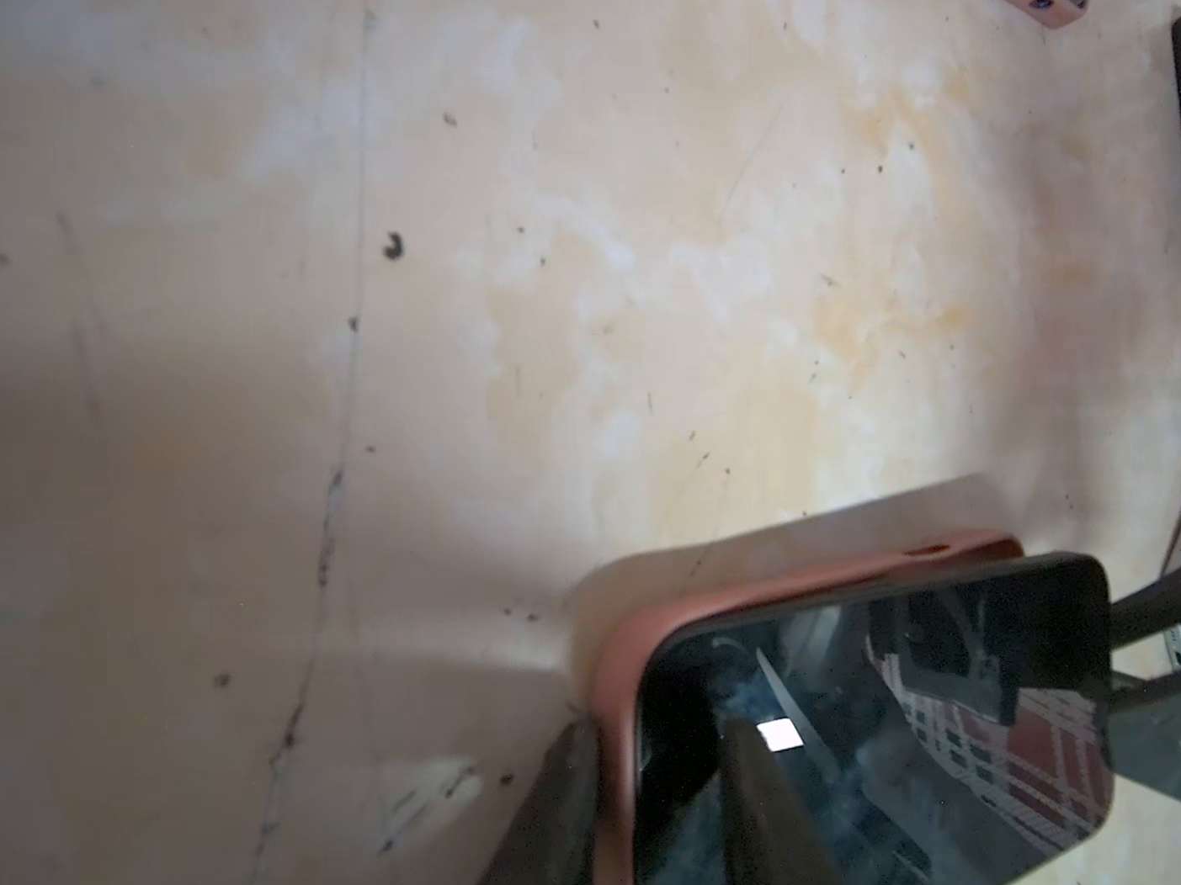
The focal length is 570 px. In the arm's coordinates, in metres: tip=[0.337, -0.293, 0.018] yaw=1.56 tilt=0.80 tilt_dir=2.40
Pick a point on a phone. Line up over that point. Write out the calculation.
Phone: pixel (886, 719)
Where the gripper would land: (653, 759)
Offset right in the picture ≈ 0.048 m
Offset up in the picture ≈ 0.000 m
Picture right, in the arm's axes = (cos(yaw), sin(yaw)) = (cos(1.56), sin(1.56)) = (0.011, 1.000)
Picture up, in the arm's axes = (-sin(yaw), cos(yaw)) = (-1.000, 0.011)
Move = offset right × picture right + offset up × picture up = 0.048 × (0.011, 1.000) + 0.000 × (-1.000, 0.011) = (0.001, 0.048) m
Target = tip + move = (0.337, -0.293) + (0.001, 0.048) = (0.338, -0.245) m
Distance to move = √(0.001² + 0.048²) = 0.048 m
Lined up before moving (within 0.02 m)? 0.048 ≥ 0.02, so no
